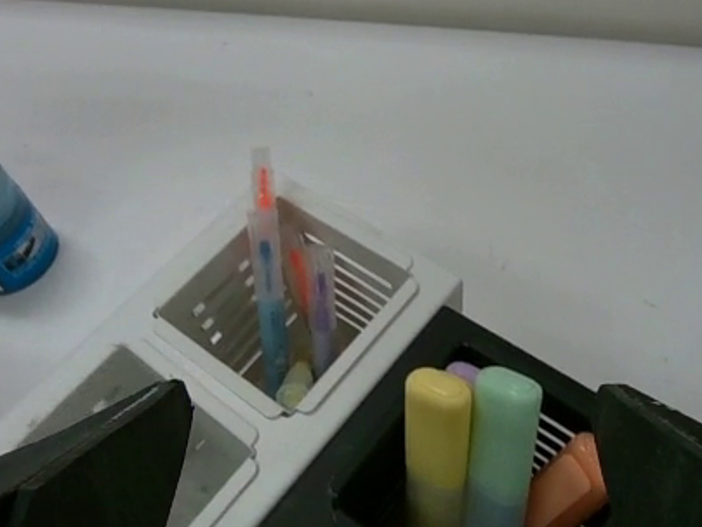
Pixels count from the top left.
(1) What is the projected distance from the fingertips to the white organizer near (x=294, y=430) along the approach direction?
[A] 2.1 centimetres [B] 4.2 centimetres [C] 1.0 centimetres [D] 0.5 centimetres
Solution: [B] 4.2 centimetres
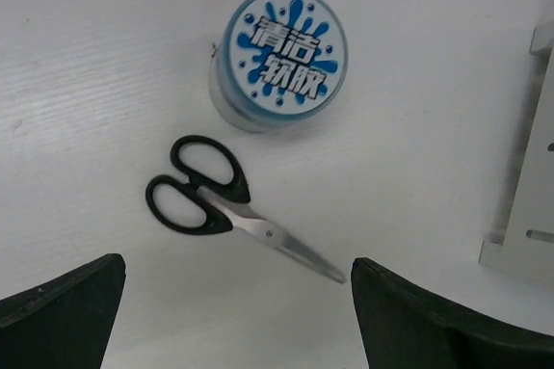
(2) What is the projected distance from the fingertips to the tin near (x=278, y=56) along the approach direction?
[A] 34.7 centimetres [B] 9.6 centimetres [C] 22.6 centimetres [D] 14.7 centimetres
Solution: [B] 9.6 centimetres
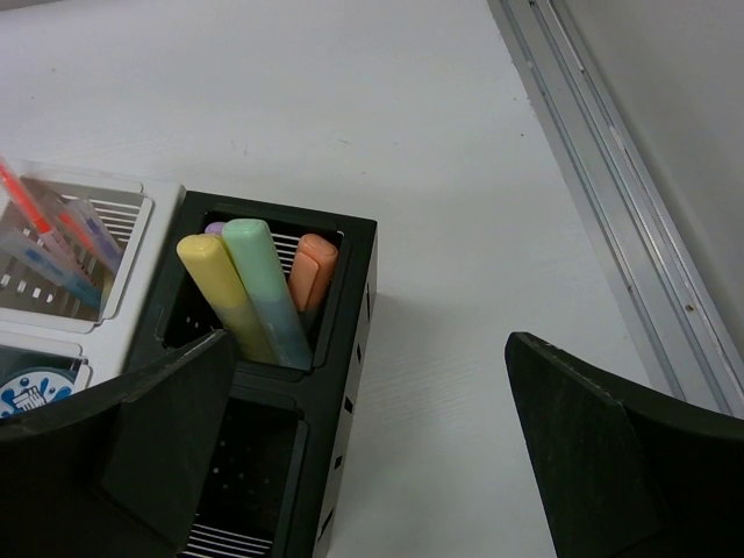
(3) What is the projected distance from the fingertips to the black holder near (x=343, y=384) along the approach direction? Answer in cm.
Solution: 2.1 centimetres
